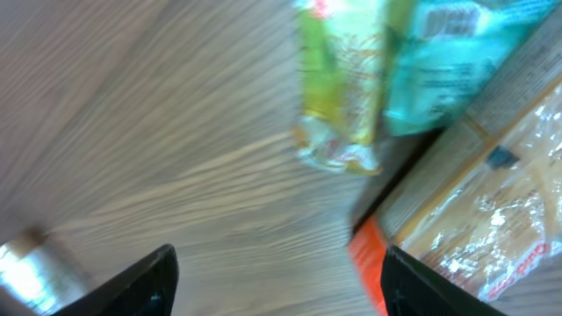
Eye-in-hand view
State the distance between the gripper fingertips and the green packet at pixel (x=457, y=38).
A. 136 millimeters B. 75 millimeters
A
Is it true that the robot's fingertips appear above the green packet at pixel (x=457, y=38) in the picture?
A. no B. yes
A
